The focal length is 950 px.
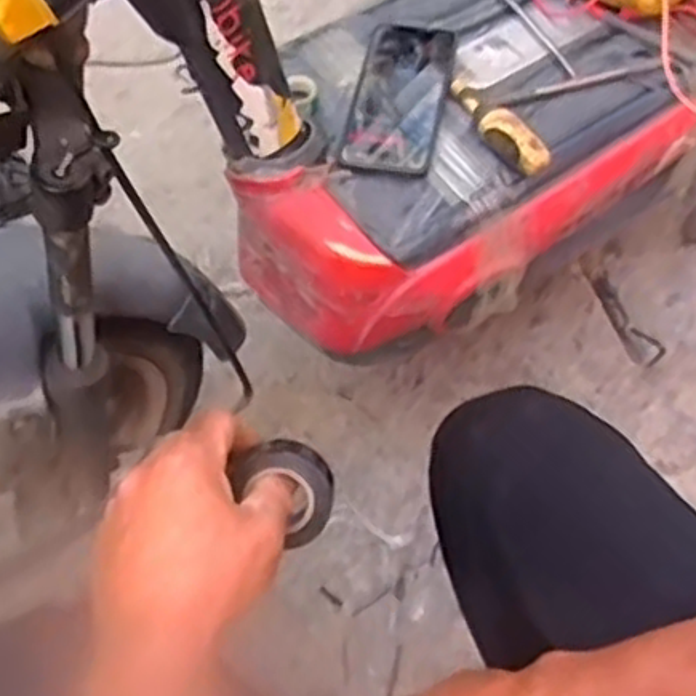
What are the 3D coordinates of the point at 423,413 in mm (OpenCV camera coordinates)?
(86, 75, 1080)

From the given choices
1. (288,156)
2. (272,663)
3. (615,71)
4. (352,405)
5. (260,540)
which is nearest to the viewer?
(260,540)

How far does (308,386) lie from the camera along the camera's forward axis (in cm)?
112.7

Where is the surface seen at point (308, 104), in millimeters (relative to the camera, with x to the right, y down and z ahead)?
(-35, -210, 815)

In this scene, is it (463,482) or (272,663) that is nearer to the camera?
(463,482)

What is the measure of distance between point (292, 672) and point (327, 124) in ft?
1.747

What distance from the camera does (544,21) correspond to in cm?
88.0

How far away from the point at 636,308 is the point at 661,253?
0.310ft

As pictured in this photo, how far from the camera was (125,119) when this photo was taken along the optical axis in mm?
1332

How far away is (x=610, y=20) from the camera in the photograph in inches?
34.12

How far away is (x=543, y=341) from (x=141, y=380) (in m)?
0.487

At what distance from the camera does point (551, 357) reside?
112.9 centimetres

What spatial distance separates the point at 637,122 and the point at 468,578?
0.439 m

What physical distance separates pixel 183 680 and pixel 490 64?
25.03 inches

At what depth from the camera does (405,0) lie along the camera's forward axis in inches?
36.09

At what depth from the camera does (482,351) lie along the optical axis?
1.160m

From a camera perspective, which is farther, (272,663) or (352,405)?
(352,405)

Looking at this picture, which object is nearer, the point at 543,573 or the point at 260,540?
the point at 260,540

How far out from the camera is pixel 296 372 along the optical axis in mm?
1134

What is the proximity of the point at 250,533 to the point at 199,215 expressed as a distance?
37.30 inches

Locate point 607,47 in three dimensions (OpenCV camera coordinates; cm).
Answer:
(23.9, -27.8, 86.5)

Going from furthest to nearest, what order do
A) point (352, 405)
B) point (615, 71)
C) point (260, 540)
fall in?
point (352, 405) > point (615, 71) > point (260, 540)

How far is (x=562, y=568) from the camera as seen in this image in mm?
628
